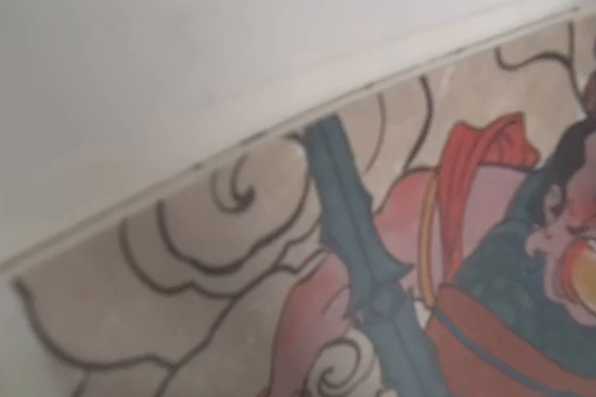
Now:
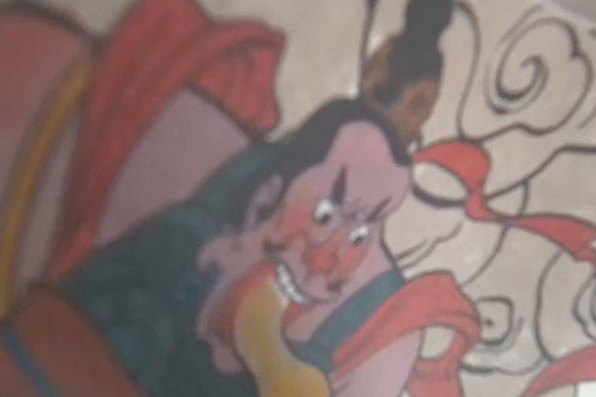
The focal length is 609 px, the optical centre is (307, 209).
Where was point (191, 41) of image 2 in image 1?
moved
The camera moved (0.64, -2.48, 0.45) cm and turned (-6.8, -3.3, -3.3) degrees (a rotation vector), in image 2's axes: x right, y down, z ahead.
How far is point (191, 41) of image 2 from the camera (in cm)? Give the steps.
Match in image 1: it moved, so can't triangulate
Depth by eye ≈ 5.1 cm
